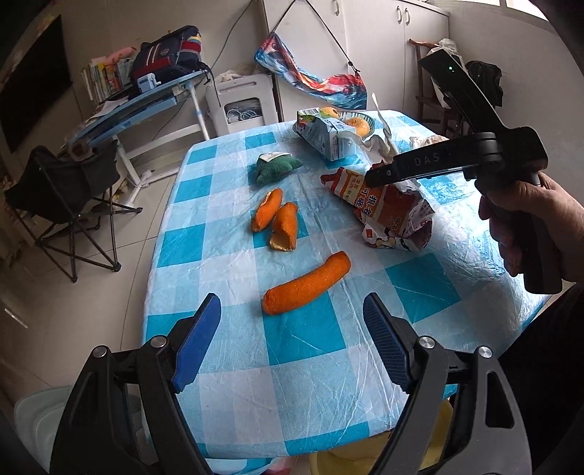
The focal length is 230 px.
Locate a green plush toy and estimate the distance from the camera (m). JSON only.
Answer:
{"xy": [274, 168], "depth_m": 0.268}

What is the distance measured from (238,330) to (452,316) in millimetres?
170

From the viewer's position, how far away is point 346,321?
15.4 centimetres

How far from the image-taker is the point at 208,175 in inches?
12.68

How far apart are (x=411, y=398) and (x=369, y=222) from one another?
0.564 ft

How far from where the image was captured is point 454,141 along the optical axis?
0.108 metres

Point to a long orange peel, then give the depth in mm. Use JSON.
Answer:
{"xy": [307, 283], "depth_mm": 162}

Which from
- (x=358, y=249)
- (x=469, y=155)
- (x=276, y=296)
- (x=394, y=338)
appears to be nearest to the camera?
(x=394, y=338)

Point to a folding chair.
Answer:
(66,204)

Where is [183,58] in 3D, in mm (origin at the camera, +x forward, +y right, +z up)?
(655, -460, 771)

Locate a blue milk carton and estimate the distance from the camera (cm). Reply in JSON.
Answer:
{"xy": [325, 135], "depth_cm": 27.2}

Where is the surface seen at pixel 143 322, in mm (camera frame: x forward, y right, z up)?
(166, -136, -79)

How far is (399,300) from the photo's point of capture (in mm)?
157

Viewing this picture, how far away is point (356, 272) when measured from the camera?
7.16 inches

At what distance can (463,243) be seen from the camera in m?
0.180

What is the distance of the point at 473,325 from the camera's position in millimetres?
125

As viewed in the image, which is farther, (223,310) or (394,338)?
(223,310)

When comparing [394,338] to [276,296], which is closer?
[394,338]

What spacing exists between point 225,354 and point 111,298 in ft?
2.974

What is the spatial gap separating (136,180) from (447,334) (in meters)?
1.648

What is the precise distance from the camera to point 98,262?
755 millimetres

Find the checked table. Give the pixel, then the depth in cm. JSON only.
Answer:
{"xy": [307, 365], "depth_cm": 13.5}
